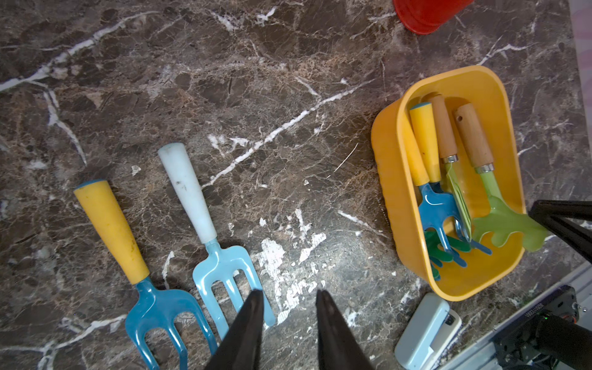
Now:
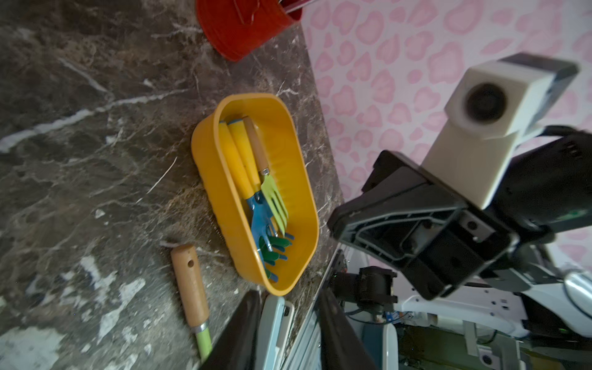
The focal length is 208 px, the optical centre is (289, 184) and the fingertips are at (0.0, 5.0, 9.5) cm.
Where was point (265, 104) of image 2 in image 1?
[464, 79]
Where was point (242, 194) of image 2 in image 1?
[414, 180]
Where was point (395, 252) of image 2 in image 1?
out of view
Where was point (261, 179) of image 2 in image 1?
[442, 167]
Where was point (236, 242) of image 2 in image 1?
[401, 227]
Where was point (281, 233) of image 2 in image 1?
[463, 236]
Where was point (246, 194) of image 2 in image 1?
[418, 181]
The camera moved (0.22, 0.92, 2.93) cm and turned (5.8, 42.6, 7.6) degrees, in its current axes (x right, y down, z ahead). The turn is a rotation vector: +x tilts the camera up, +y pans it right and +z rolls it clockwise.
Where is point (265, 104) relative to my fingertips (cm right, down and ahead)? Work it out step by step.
Match in image 1: (464, 79)
Lens distortion: small
Corrected for the turn = (464, 79) rotated by (-5.8, -42.6, -7.6) degrees = (268, 117)
Parallax in y = 117 - 104 = 13 px
Pixels from centre = 117 - 184 = -67 px
Depth = (focal length * move down - pixels from centre * move ahead) / parallax = (208 * 0.92 - (-67) * 2.93) / 13 = (191.36 - (-196.31)) / 13 = 387.67 / 13 = 29.8 cm
Right of the camera ≈ -3.4 cm
Down from the camera ≈ -10.7 cm
Offset = (right, down, depth) - fingertips = (-3.4, -10.7, 29.8) - (0.0, 5.0, 9.5) = (-3.4, -15.7, 20.3) cm
Between the fingers? no
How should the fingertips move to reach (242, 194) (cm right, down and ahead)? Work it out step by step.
Match in image 1: (414, 180)
Lens distortion: small
Corrected for the turn = (414, 180) rotated by (-5.8, -42.6, -7.6) degrees = (247, 197)
Parallax in x = 247 - 242 = 5 px, too small to triangulate
Depth by eye ≈ 28.6 cm
Right of the camera = (x - centre x) * depth / focal length = (242 - 289) * 28.6 / 208 = -6.5 cm
Down from the camera = (y - centre y) * depth / focal length = (194 - 184) * 28.6 / 208 = 1.4 cm
Offset = (right, down, depth) - fingertips = (-6.5, 1.4, 28.6) - (0.0, 5.0, 9.5) = (-6.5, -3.6, 19.1) cm
Between the fingers? no
